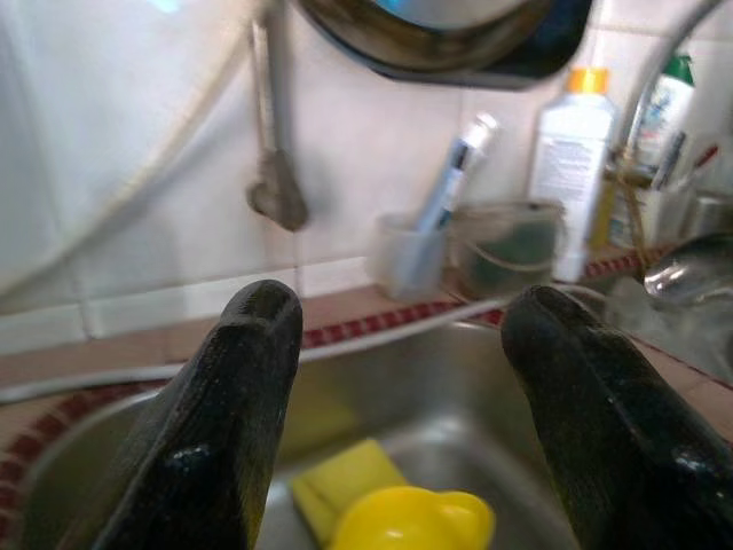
camera proximity point (351, 362) vs point (247, 330):
Point (247, 330)
distance between point (394, 211) and point (188, 251):
21 cm
estimated 3D distance, point (525, 21) to point (247, 330):
42 cm
farther of point (108, 122) and point (525, 21):
Point (525, 21)
